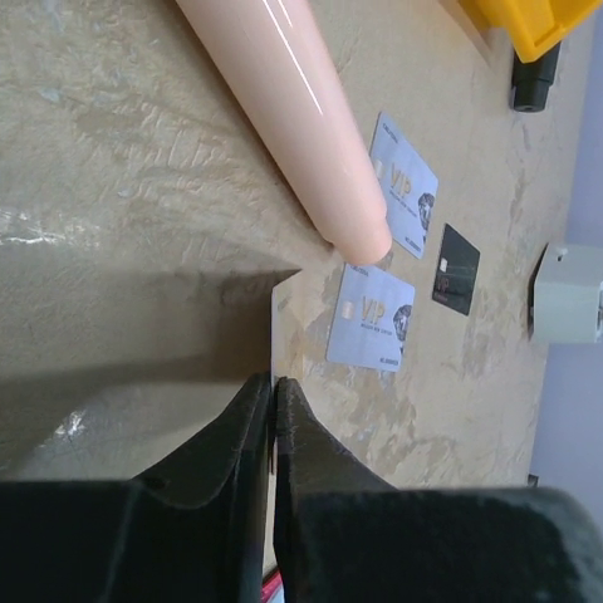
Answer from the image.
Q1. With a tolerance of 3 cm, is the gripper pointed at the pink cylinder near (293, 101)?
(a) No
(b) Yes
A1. (a) No

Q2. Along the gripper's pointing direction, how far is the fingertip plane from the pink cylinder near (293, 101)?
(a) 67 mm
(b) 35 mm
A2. (a) 67 mm

